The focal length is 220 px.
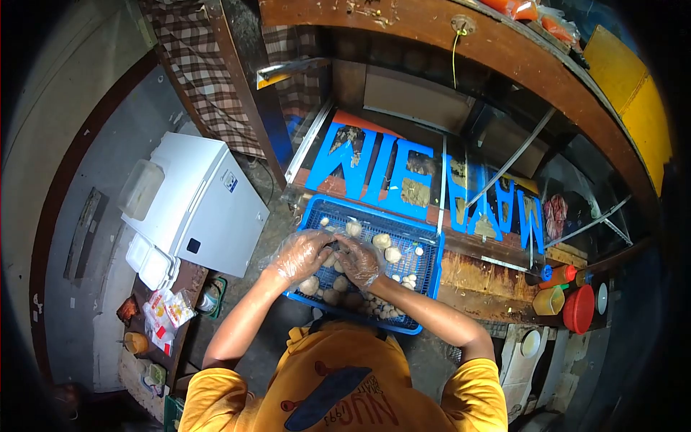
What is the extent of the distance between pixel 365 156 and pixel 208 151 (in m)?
0.701

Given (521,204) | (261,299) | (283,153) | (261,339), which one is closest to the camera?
(261,299)

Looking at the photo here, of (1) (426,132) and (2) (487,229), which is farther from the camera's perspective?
(1) (426,132)

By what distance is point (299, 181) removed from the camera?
1.952 ft

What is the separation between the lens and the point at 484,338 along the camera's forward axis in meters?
0.322

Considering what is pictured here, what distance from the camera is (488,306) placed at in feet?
1.885

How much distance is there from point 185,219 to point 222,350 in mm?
642

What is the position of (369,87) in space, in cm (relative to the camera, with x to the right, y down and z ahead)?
(10.1, -42.8, 66.7)

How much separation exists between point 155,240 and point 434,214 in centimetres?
107.7

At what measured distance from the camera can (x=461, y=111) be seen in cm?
59.5

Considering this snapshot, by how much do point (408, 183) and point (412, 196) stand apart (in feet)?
0.136

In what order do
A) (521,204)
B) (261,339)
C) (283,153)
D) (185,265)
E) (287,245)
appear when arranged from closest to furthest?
(287,245) < (283,153) < (521,204) < (185,265) < (261,339)

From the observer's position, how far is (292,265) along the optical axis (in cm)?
40.7

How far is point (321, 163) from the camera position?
0.613 metres

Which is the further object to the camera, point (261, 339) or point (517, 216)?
point (261, 339)

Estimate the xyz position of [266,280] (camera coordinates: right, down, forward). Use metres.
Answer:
(-0.140, 0.129, 0.396)

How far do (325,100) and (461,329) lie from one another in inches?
29.41

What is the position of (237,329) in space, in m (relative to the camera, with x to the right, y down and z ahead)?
(-0.195, 0.222, 0.352)

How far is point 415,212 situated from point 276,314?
113.8 cm

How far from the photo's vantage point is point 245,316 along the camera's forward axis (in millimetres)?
365

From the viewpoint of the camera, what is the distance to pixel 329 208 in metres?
0.573

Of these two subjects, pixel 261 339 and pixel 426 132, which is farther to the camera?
pixel 261 339

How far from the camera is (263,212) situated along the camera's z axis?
151.0 centimetres
